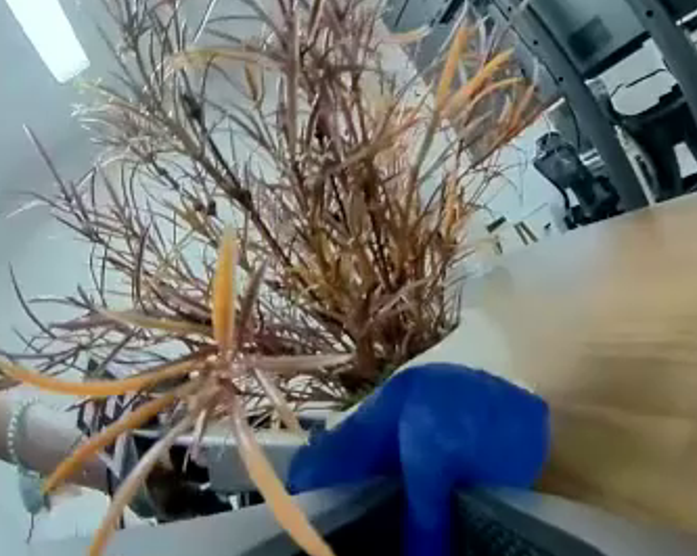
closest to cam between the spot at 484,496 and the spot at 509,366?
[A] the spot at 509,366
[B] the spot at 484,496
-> [B] the spot at 484,496
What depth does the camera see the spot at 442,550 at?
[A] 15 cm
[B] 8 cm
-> [B] 8 cm
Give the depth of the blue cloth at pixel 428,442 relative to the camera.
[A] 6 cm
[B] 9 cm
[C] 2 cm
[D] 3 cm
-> [B] 9 cm
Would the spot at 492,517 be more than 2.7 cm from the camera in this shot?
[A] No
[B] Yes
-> [B] Yes
